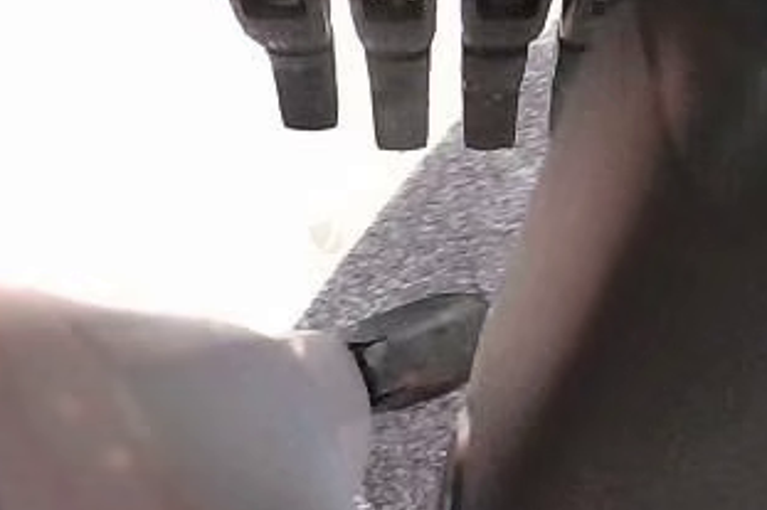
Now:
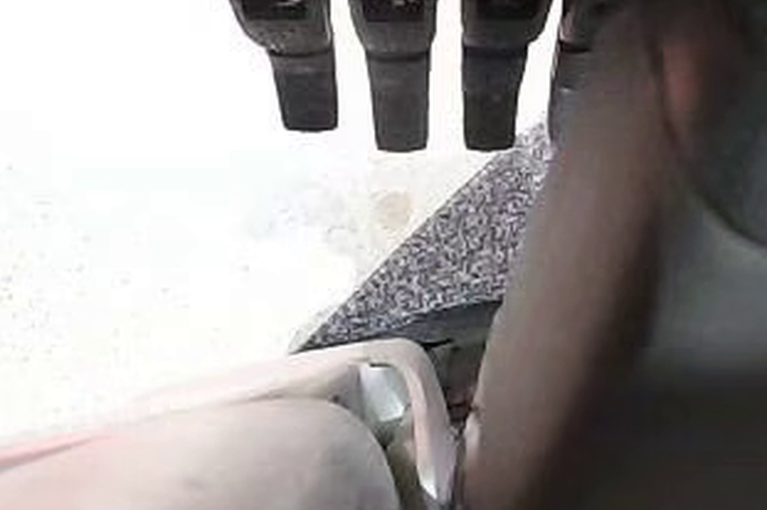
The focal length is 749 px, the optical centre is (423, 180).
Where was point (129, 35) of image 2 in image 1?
[80, 125]
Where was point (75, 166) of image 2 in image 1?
[50, 243]
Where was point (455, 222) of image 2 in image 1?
[381, 238]
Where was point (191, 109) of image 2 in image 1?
[141, 179]
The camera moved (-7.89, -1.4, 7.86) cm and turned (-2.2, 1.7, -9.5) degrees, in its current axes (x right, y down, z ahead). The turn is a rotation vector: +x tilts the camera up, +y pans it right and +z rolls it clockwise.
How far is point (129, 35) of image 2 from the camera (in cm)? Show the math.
In image 1: (80, 125)
Lens distortion: small
With the camera's turn undone = (80, 125) rotated by (2.2, -1.7, 9.5) degrees = (68, 36)
Shift in x = 68 - 129 = -61 px
Pixels from centre = 68 - 423 = -355 px
Depth = (focal length * move right - pixels from centre * move ahead) / shift = (749 * (-7.89) - (-355) * 7.86) / (-61) = (-5909.61 - (-2790.3)) / (-61) = -3119.31 / (-61) = 51.1 cm
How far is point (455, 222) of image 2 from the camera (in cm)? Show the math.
In image 1: (381, 238)
Lens distortion: small
With the camera's turn undone = (381, 238) rotated by (2.2, -1.7, 9.5) degrees = (352, 200)
Shift in x = 352 - 455 = -103 px
Pixels from centre = 352 - 423 = -71 px
Depth = (focal length * move right - pixels from centre * move ahead) / shift = (749 * (-7.89) - (-71) * 7.86) / (-103) = (-5909.61 - (-558.06)) / (-103) = -5351.55 / (-103) = 52.0 cm
